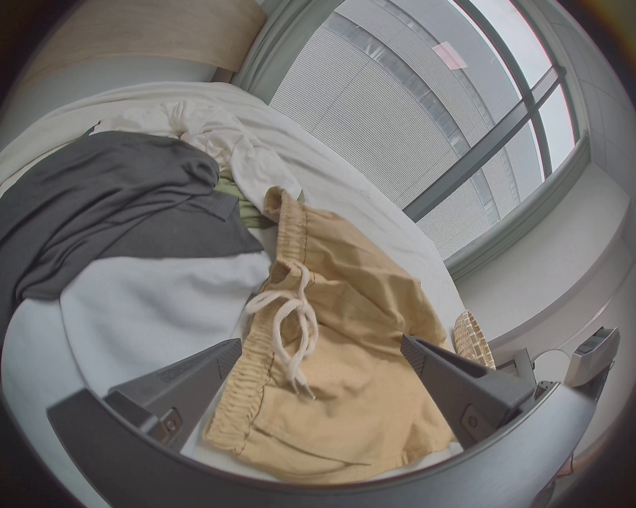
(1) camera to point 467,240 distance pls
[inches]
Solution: 52.2 in
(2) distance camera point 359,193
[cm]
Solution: 62.5 cm
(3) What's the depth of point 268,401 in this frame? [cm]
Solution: 10.5 cm
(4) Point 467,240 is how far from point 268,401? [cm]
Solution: 194.3 cm
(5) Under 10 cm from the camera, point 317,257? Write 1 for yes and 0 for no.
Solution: 0
